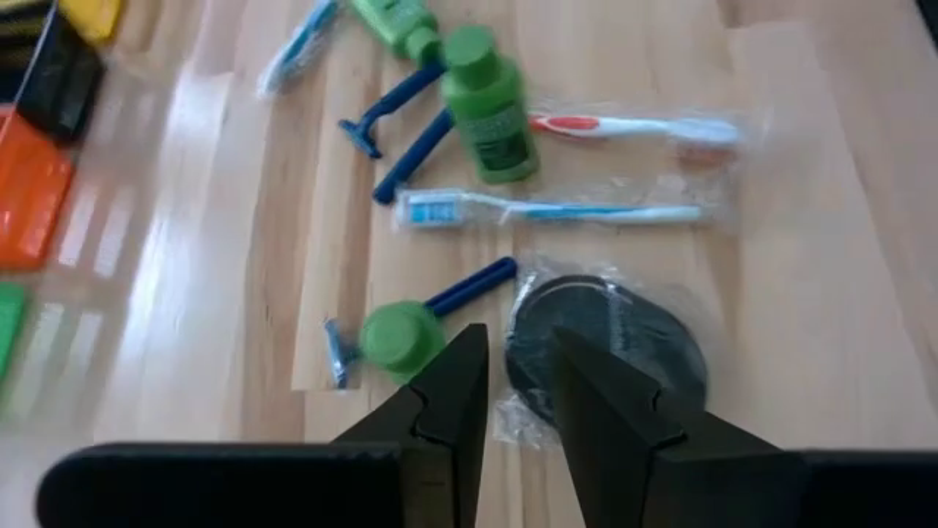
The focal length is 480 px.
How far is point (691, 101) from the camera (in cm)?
27.7
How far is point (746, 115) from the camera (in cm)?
26.6
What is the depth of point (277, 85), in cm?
35.2
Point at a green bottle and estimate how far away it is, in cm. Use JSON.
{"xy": [399, 336], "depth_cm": 16.8}
